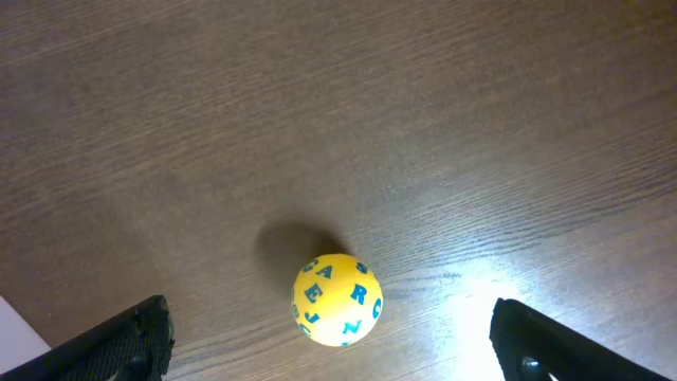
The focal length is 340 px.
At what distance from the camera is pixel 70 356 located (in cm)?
6.1

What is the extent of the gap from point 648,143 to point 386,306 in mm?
272

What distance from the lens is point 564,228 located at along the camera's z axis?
30.4 cm

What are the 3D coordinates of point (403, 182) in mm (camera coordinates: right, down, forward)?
(56, -5, 282)

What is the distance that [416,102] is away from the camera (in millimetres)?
273

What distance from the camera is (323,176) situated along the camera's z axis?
27.4 centimetres

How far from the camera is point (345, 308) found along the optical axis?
0.741ft

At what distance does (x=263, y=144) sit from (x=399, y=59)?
124 mm

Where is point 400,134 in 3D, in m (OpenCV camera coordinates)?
(0.052, -0.044, 0.275)

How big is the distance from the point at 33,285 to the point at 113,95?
0.530ft

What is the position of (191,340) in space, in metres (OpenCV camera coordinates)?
(-0.120, 0.126, 0.285)

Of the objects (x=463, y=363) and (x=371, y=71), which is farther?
(x=463, y=363)

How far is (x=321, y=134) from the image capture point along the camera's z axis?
26.9cm

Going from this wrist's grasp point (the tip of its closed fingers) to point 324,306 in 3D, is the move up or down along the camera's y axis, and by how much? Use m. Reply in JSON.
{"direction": "down", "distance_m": 0.043}

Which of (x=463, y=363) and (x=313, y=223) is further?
(x=463, y=363)

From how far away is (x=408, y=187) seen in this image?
0.283 metres

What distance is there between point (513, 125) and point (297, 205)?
0.190 meters

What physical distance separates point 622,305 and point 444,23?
12.19 inches

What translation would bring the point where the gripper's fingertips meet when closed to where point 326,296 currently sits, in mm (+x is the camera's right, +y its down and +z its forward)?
(-6, 37, 134)

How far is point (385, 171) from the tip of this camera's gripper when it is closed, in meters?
0.195

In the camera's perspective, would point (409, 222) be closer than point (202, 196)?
No

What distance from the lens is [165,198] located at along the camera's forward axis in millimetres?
265

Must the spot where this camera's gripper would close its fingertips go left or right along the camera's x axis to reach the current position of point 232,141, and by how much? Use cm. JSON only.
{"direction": "left", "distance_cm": 7.9}

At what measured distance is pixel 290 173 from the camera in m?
0.271

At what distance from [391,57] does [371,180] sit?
9.7 centimetres
